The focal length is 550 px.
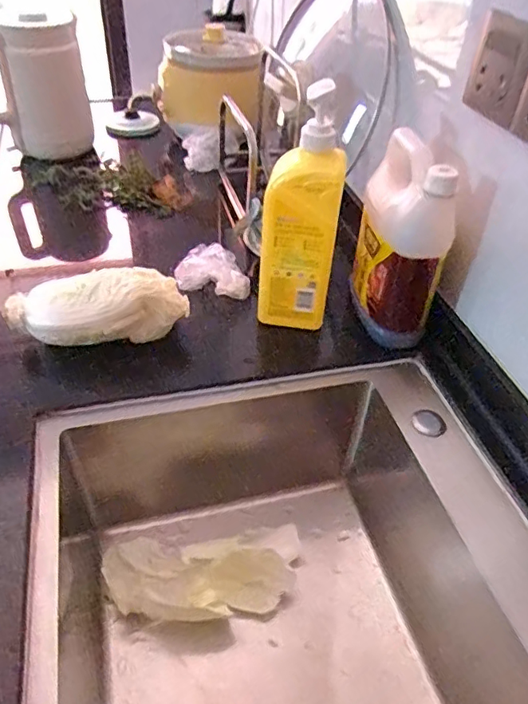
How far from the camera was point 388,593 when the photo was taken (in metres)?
0.66

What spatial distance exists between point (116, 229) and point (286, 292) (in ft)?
2.52

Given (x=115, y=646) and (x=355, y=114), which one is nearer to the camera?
(x=115, y=646)

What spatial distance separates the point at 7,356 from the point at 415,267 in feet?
1.55

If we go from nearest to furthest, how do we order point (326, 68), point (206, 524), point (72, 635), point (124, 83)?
point (72, 635) < point (206, 524) < point (326, 68) < point (124, 83)

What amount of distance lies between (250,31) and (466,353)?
39.06 inches

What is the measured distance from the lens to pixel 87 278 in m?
0.61

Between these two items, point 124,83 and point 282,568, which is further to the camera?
point 124,83

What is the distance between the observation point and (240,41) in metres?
1.19

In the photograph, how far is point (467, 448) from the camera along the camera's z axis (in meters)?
0.59

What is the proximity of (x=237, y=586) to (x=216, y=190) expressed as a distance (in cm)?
71.8

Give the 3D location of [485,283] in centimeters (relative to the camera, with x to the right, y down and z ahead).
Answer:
(25.6, -7.9, 63.0)

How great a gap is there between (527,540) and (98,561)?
46.7 centimetres

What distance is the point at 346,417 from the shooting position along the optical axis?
682 mm

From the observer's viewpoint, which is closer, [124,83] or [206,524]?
[206,524]

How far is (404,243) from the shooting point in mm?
597

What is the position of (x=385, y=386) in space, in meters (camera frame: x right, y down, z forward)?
(0.145, 0.041, 0.651)

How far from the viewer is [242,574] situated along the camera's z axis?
62.5cm

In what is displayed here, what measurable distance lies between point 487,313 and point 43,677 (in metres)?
0.57

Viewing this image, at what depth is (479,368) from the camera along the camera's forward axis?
2.056ft

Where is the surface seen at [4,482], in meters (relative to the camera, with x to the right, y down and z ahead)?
(-0.246, 0.124, 0.522)

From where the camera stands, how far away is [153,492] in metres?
0.75

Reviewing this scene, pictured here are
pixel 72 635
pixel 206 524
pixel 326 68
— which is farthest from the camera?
pixel 326 68
